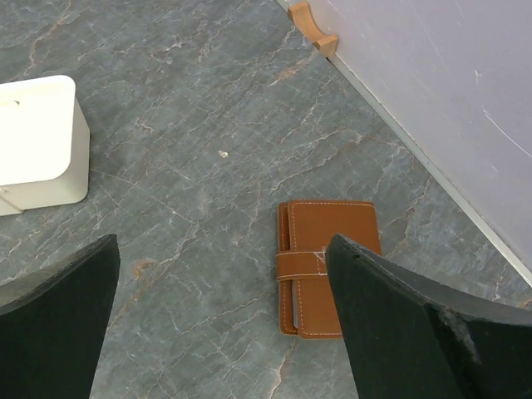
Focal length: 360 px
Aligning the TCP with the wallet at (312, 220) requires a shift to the right.
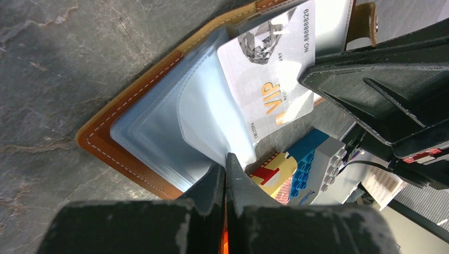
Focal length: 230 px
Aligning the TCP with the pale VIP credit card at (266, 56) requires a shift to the right.
